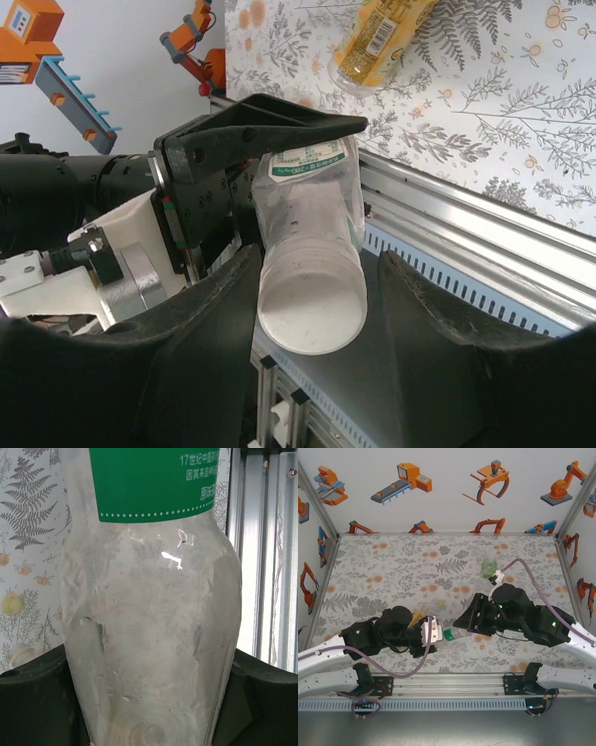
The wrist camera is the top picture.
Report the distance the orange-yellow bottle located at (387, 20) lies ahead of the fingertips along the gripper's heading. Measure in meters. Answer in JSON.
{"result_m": 0.29}
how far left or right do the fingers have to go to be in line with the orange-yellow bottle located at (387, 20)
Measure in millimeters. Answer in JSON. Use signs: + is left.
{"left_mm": -60}
